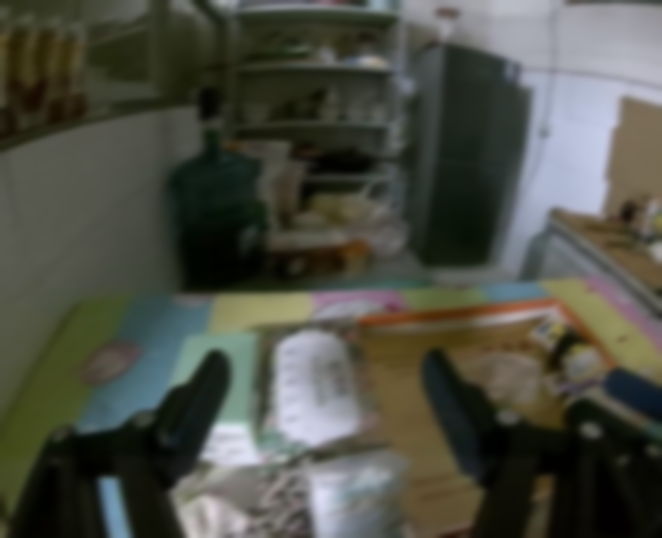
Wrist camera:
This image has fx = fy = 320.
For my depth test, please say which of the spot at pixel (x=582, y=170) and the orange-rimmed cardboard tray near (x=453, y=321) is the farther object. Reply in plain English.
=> Of the two, the spot at pixel (x=582, y=170) and the orange-rimmed cardboard tray near (x=453, y=321), the farther is the spot at pixel (x=582, y=170).
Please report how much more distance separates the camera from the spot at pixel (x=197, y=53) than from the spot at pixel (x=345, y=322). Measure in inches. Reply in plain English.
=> The difference in camera distance, the spot at pixel (x=197, y=53) minus the spot at pixel (x=345, y=322), is 33.9 in.
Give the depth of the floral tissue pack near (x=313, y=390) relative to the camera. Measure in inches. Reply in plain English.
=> The floral tissue pack near (x=313, y=390) lies at roughly 8.4 in from the camera.
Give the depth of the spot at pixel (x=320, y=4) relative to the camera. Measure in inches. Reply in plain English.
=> The spot at pixel (x=320, y=4) lies at roughly 52.8 in from the camera.
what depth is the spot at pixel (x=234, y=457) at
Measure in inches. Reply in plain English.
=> The camera sees the spot at pixel (x=234, y=457) at a depth of 7.8 in.
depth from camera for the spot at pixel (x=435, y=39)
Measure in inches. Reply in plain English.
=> Along the camera's viewing axis, the spot at pixel (x=435, y=39) is 67.0 in out.
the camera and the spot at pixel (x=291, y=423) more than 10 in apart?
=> no
